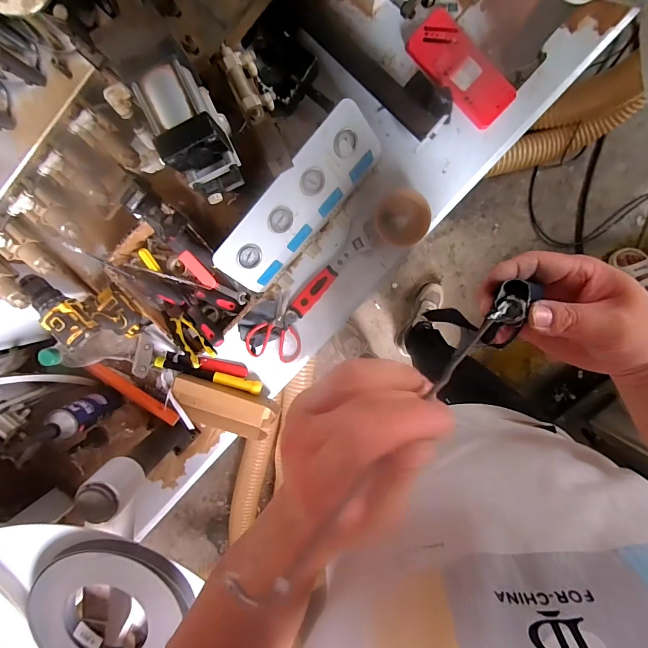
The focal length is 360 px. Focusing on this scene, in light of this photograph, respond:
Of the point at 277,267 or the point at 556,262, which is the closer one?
the point at 556,262

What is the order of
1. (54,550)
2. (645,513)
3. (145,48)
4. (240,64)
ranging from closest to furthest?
(645,513), (145,48), (240,64), (54,550)

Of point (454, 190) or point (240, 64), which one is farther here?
point (454, 190)

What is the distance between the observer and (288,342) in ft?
2.721

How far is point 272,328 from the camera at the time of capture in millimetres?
819

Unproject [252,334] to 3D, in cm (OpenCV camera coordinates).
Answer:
(-16.0, 2.4, 81.1)

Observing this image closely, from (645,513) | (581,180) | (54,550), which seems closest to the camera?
(645,513)

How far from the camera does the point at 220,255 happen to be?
0.641m

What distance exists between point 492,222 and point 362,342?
63.1 cm

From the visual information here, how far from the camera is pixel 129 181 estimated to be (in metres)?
0.593

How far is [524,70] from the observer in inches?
27.39

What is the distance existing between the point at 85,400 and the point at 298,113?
76.1 centimetres

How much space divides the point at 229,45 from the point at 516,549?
2.110ft

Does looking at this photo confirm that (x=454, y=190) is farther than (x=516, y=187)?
No

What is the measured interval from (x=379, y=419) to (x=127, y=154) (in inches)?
21.78

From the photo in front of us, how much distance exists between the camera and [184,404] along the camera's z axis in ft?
2.765

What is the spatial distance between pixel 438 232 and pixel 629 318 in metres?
1.115

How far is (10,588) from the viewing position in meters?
0.573

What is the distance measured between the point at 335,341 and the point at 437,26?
3.088 ft

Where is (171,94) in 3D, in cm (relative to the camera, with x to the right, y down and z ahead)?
(-17.7, -26.7, 41.9)

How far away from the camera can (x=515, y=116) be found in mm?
737

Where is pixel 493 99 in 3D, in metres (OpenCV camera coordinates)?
(0.333, -0.442, 0.710)

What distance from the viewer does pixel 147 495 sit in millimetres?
875
